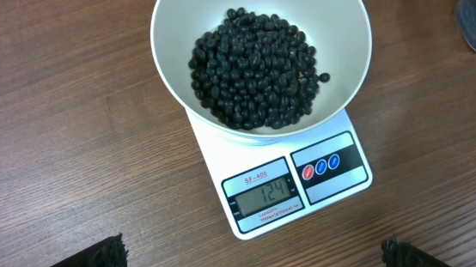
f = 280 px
**What forward distance along the gripper's pointing direction separates the fingertips from the scale near (284, 176), in millimetres? Reply in plain English.**
The axial distance from the jaws to the scale near (284, 176) is 167 millimetres.

**What forward distance along the gripper's pointing direction separates the fingertips from the display near (267, 194), in millimetres? Reply in plain English.**
The axial distance from the jaws to the display near (267, 194) is 156 millimetres.

**What forward distance along the gripper's pointing direction separates the fingertips from the bowl near (332, 21), in millimetres? Reply in plain English.**
The axial distance from the jaws to the bowl near (332, 21) is 208 millimetres.

